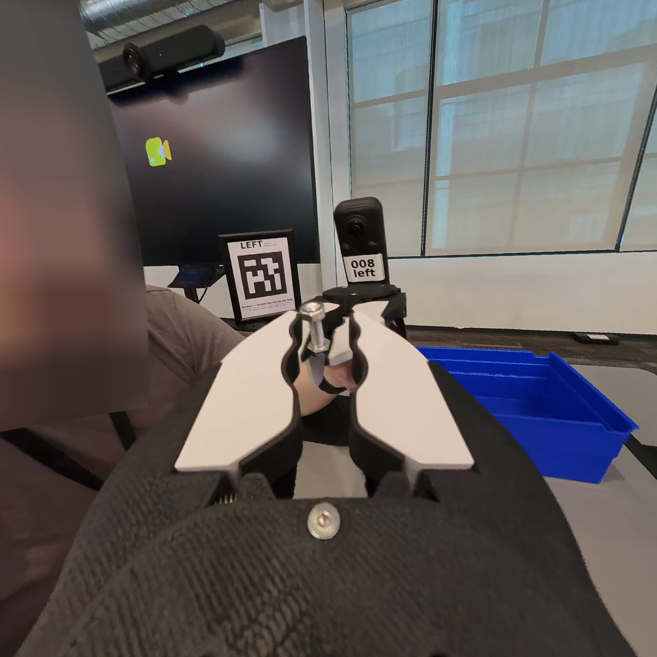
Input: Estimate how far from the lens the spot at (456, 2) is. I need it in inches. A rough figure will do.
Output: 84 inches
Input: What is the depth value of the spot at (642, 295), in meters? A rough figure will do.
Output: 2.32 meters
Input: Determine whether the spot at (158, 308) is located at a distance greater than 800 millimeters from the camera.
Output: No
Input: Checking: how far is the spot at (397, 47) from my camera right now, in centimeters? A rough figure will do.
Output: 231 centimeters
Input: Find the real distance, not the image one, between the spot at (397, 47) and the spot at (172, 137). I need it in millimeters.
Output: 2092 millimeters
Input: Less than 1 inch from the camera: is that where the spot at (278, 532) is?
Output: No
